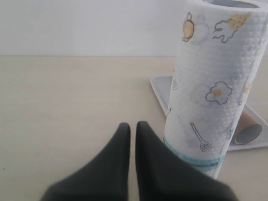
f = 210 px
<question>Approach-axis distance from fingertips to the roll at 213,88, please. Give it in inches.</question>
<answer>3.1 in</answer>
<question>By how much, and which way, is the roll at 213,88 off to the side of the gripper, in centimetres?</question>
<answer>right: 7.3 cm</answer>
